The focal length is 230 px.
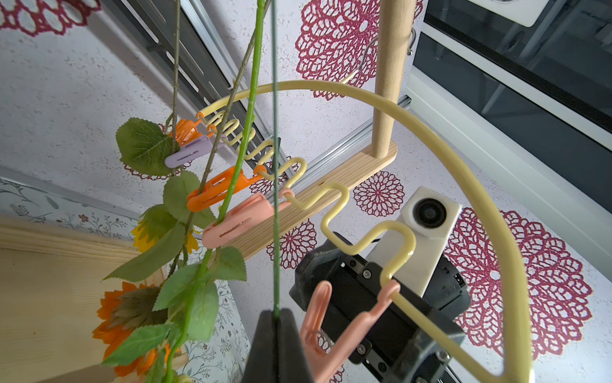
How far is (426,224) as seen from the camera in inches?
7.48

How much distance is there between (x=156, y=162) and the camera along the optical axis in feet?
0.80

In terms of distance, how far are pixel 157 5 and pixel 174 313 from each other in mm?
349

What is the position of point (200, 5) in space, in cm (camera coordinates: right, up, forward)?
(-16.1, 26.5, 33.4)

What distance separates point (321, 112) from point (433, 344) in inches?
25.59

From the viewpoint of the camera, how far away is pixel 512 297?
11.8 centimetres

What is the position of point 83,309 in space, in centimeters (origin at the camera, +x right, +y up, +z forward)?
(-36.1, -18.0, 33.5)

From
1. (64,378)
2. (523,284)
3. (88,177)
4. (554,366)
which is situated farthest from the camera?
(554,366)

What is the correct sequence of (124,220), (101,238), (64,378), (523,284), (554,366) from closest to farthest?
(523,284), (64,378), (101,238), (124,220), (554,366)

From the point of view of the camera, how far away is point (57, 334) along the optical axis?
289 mm

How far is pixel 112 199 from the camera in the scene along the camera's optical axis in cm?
52.7

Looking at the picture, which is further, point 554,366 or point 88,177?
point 554,366

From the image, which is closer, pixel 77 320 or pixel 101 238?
pixel 77 320

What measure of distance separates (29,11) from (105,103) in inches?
5.61

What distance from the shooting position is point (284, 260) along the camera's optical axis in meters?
0.86

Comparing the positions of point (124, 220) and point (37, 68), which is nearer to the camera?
point (37, 68)

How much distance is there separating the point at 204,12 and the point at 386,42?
0.29m

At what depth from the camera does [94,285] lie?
37.0cm

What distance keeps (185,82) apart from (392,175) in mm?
734

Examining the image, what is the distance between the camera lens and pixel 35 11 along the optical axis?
261 millimetres

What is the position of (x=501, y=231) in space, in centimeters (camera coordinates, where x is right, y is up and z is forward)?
(9.9, -1.9, 13.0)

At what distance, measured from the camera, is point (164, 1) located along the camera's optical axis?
290mm

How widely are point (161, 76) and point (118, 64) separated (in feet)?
0.22
